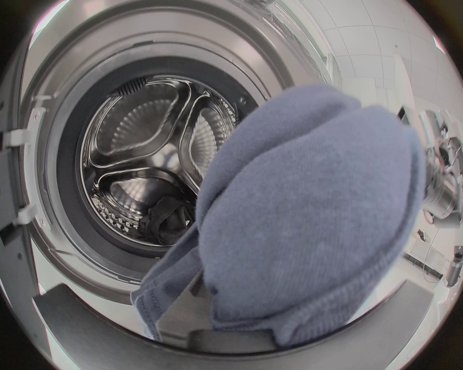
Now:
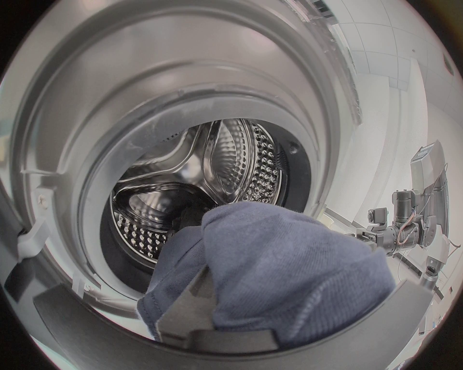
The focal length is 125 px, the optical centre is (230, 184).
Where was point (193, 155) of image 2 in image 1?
[173, 140]
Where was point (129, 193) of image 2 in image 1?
[111, 179]
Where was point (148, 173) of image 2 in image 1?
[130, 158]
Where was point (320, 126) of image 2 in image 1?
[268, 78]
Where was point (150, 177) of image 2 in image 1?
[132, 164]
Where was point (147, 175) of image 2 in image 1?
[129, 161]
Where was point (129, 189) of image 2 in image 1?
[111, 175]
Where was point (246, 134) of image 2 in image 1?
[227, 128]
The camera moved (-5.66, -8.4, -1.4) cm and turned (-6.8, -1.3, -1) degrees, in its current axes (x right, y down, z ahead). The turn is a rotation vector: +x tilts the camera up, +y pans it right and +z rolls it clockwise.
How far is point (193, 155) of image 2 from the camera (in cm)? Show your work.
In image 1: (173, 140)
Lens distortion: too large to triangulate
Estimated depth ≈ 34.1 cm
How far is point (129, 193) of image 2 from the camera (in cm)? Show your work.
In image 1: (111, 179)
Lens distortion: too large to triangulate
Estimated depth ≈ 31.3 cm
